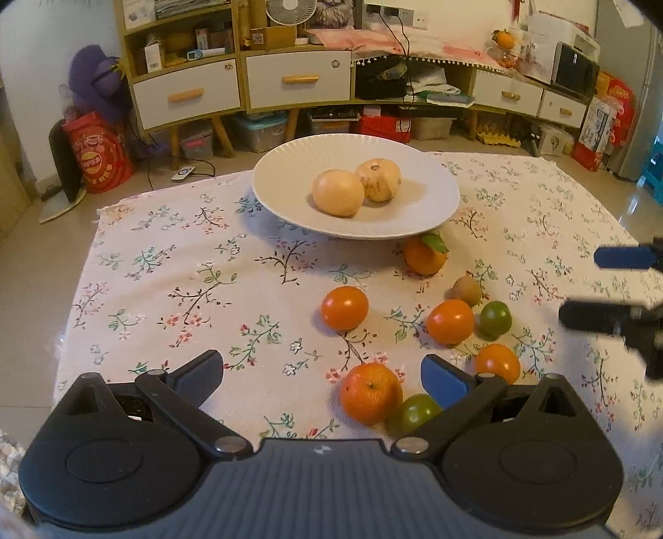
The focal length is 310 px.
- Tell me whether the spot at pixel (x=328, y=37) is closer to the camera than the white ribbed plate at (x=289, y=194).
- no
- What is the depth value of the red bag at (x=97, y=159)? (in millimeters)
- ~877 millimeters
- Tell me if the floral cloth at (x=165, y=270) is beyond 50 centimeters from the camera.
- no
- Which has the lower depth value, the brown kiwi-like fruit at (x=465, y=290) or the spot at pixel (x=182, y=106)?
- the brown kiwi-like fruit at (x=465, y=290)
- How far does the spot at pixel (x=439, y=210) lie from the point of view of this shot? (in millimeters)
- ~269 millimeters
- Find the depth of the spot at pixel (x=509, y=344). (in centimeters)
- ~20.8 centimeters
